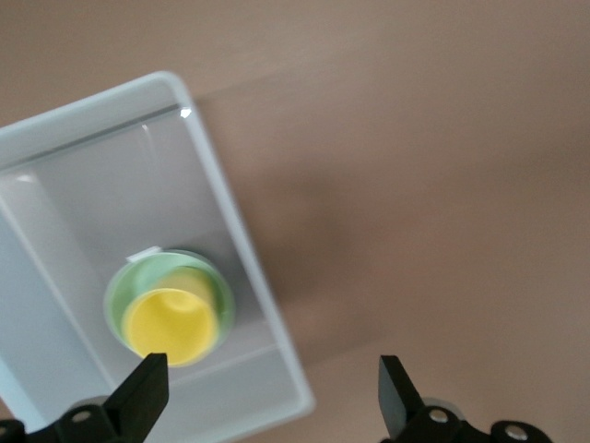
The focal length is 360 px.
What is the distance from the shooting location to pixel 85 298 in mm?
395

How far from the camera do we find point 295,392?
0.38 meters

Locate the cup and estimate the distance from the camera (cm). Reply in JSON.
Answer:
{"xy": [171, 325], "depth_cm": 34.6}

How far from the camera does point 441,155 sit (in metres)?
0.39

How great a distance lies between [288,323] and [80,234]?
0.25m

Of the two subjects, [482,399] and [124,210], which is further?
[482,399]

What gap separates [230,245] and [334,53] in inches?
8.93

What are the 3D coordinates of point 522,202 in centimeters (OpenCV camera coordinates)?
(26.6, -2.7, 42.0)

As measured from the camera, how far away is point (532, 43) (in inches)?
14.59

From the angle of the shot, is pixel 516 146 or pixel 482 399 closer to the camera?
pixel 516 146

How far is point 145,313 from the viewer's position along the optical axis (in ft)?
1.10

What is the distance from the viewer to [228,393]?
41.0 cm

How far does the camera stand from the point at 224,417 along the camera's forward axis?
0.38 m

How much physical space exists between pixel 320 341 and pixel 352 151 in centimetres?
23.3

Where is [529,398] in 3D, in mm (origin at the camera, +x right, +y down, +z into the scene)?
(330, 245, 504)

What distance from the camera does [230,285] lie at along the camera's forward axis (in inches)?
16.02

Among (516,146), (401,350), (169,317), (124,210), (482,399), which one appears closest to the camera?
(169,317)

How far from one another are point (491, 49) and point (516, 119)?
81mm
